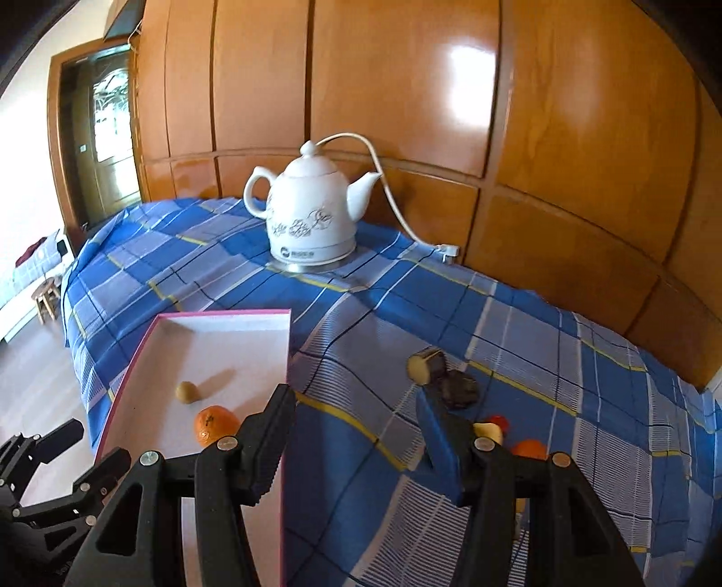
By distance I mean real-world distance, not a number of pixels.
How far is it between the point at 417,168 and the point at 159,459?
1.725ft

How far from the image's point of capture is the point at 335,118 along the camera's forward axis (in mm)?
457

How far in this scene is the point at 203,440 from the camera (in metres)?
0.188

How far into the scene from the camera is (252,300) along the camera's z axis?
37.2cm

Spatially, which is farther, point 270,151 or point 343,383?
point 270,151

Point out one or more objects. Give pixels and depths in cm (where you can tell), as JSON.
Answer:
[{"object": "wooden wall panels", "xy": [406, 81], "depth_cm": 34.9}, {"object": "white floral kettle", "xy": [312, 217], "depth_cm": 37.6}, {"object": "pale slice", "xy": [490, 431]}]

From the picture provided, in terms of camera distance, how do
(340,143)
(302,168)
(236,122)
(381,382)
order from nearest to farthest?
(381,382) → (302,168) → (340,143) → (236,122)

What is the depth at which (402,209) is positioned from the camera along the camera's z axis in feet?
1.660

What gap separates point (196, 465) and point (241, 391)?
0.211 metres

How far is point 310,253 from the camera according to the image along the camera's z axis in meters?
0.414

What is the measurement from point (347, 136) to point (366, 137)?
0.135ft

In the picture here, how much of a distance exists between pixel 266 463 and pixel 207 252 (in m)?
0.481

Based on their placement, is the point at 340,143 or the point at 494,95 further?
the point at 340,143

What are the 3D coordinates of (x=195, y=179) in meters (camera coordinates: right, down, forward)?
(-0.576, -0.489, 0.792)

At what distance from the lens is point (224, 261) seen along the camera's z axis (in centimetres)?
44.1

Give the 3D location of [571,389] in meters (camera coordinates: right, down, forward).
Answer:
(0.282, 0.097, 0.272)

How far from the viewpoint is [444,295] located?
1.315ft

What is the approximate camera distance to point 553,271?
0.401 metres
